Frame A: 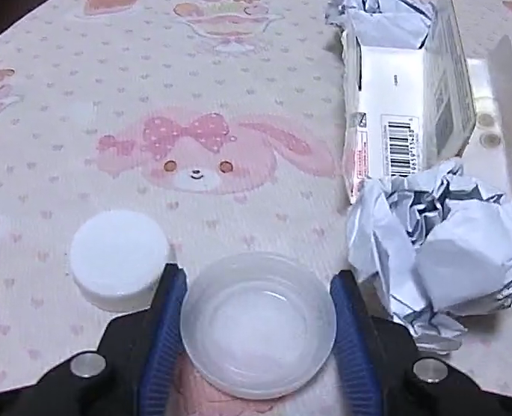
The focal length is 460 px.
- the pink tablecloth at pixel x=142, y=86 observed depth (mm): 188
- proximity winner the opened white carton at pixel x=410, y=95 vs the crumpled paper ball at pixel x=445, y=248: crumpled paper ball
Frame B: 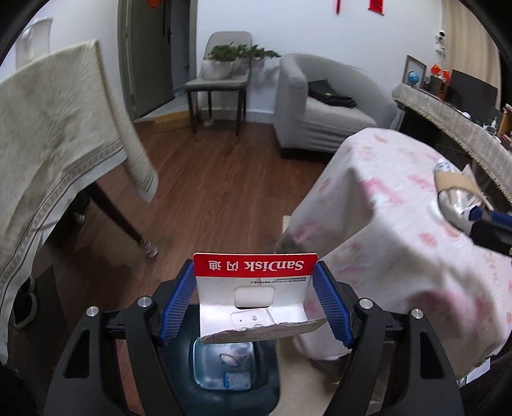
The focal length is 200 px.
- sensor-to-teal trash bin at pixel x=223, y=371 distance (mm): 421
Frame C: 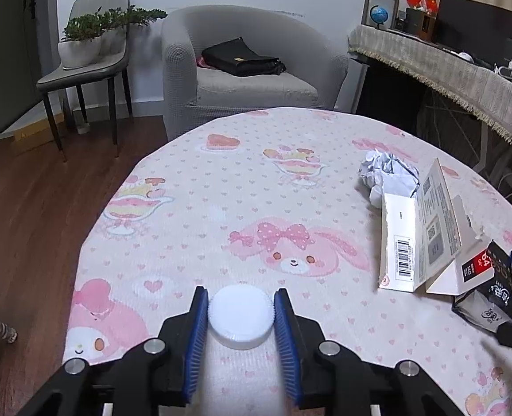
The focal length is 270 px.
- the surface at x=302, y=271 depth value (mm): 148
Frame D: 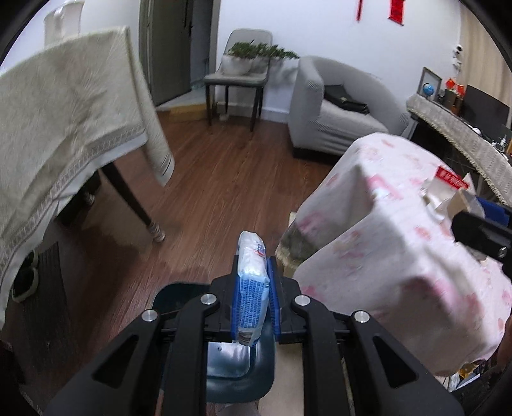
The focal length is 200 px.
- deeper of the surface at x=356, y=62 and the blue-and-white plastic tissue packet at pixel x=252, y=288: surface at x=356, y=62
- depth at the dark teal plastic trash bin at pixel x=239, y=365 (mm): 438
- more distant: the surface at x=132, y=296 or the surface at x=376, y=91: surface at x=376, y=91
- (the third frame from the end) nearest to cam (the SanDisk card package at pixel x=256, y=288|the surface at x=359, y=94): SanDisk card package at pixel x=256, y=288
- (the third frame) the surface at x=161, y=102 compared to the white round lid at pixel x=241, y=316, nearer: white round lid at pixel x=241, y=316
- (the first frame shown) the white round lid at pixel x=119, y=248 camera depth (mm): 131
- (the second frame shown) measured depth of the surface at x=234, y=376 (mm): 404
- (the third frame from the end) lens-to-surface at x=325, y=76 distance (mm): 1140
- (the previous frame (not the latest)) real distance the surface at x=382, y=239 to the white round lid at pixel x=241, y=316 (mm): 105
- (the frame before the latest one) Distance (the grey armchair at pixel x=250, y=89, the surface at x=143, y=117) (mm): 884
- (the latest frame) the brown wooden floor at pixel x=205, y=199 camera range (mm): 892
